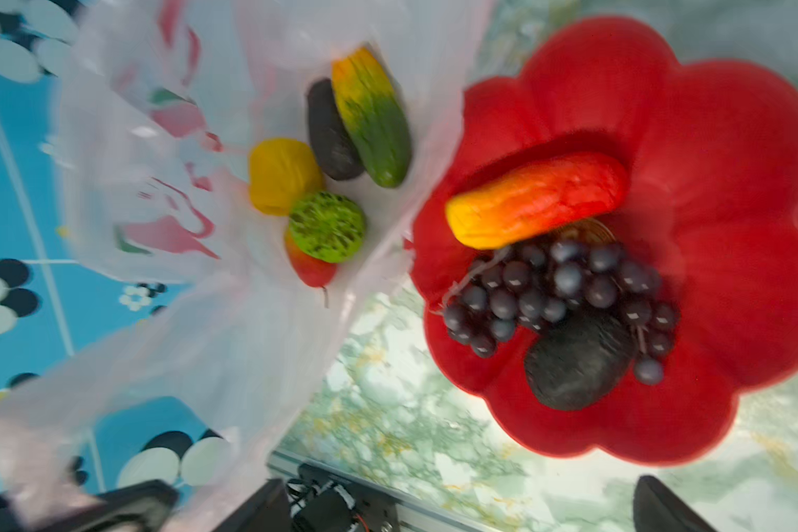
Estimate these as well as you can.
Measured across, the long green-orange fruit at <366, 100> comes to 5.0cm.
The object referred to as the blackish avocado at <579, 358> is roughly 7.1cm long.
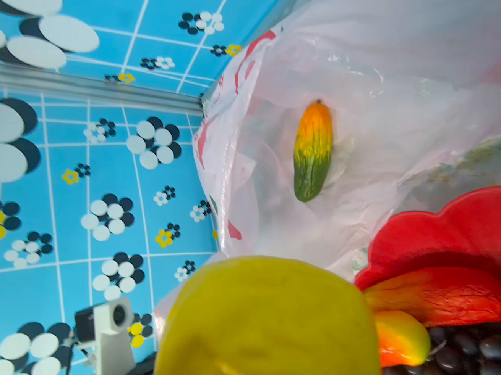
Measured across, the long green-and-orange fruit comes to 4.8cm.
